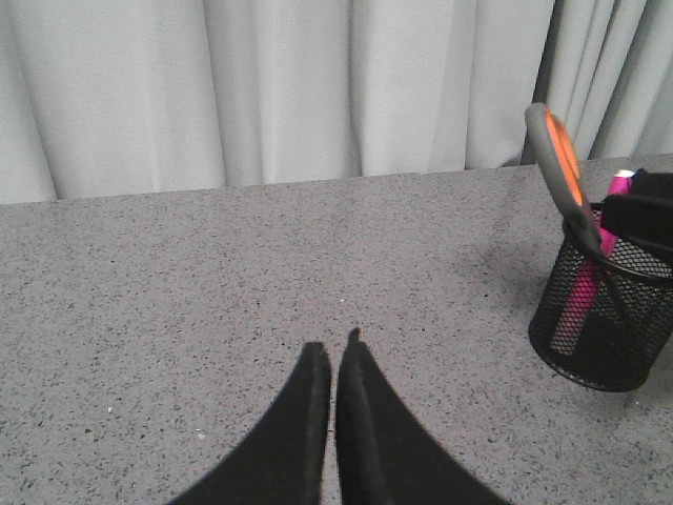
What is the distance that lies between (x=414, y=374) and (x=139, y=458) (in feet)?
0.57

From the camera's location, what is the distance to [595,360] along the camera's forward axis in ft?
1.12

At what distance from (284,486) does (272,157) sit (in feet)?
1.64

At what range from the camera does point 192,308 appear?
386mm

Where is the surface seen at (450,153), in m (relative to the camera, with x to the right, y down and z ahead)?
(0.134, -0.092, 0.611)

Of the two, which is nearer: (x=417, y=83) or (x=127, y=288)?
(x=127, y=288)

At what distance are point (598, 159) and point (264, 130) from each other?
435mm

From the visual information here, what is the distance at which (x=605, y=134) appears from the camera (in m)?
0.70

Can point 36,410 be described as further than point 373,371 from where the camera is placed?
Yes

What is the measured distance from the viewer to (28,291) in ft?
1.27

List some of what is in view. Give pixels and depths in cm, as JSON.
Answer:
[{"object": "bin", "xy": [620, 342], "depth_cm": 32.8}]

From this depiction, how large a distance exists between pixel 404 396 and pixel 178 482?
0.14 meters

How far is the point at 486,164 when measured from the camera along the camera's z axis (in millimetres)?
673

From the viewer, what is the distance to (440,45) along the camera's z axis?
20.30 inches

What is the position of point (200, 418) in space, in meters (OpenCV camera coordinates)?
(-0.081, 0.110, 0.308)

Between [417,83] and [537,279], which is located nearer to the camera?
[537,279]

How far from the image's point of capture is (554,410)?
330 mm

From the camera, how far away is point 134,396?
31.7 cm
